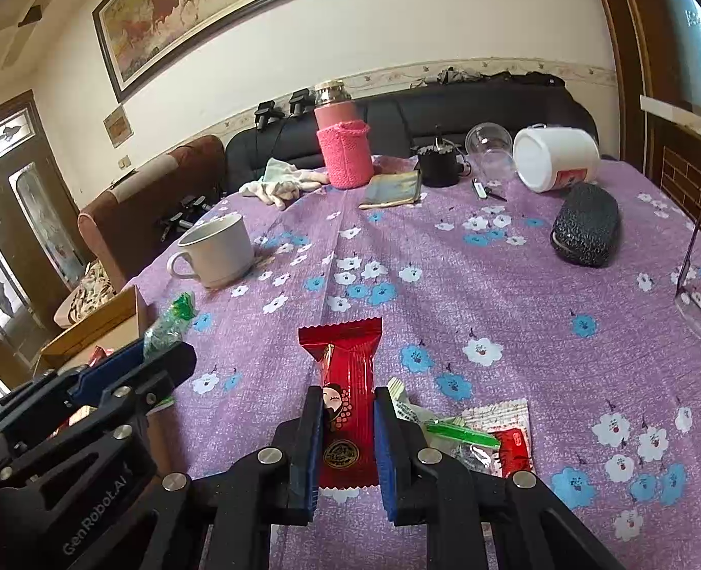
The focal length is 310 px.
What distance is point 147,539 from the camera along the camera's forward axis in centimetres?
4.0

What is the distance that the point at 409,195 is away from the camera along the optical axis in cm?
41.5

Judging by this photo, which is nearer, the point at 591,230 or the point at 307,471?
the point at 307,471

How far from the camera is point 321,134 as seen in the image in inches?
18.54

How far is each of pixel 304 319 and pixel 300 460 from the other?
0.621ft

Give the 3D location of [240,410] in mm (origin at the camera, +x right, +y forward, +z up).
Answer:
(-80, 203, -89)

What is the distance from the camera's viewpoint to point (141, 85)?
4.881ft

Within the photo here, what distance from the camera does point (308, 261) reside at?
0.34 metres

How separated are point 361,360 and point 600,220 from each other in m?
0.28

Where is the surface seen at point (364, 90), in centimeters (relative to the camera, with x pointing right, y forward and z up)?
(7.6, 138.9, 100.2)

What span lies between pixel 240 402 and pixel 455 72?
5.177ft

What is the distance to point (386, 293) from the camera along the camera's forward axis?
10.11 inches

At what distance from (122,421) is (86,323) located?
15.02 inches

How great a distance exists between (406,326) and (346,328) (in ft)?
0.35

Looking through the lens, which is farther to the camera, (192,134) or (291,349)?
(192,134)

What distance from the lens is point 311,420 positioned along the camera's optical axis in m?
0.09

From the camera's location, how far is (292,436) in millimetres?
85

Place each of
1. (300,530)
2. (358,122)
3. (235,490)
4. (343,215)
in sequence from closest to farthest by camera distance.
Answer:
1. (235,490)
2. (300,530)
3. (343,215)
4. (358,122)

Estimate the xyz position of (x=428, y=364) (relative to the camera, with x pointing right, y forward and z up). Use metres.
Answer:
(0.050, 0.191, -0.050)

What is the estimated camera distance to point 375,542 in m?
0.12

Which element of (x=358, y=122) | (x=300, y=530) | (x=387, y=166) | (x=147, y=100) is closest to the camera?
(x=300, y=530)

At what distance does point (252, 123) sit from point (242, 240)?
163.5 cm

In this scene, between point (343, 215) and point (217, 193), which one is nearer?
point (343, 215)
